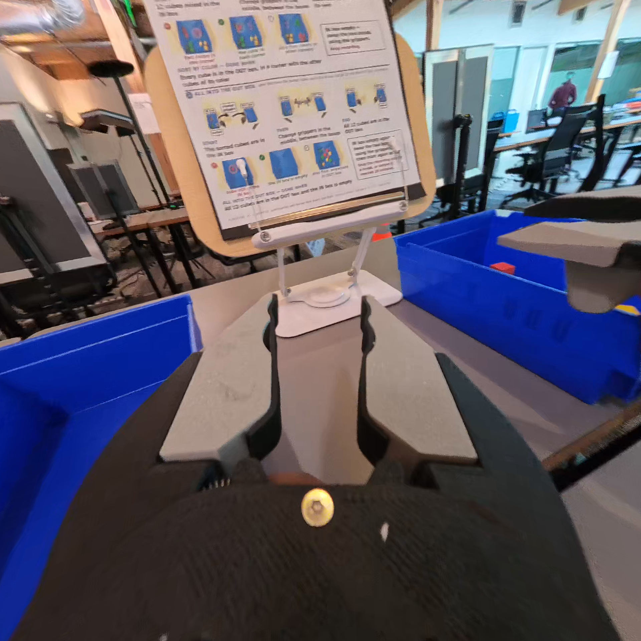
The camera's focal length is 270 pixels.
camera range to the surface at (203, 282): 2749mm
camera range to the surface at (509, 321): 283mm
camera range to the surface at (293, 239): 336mm
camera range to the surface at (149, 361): 340mm
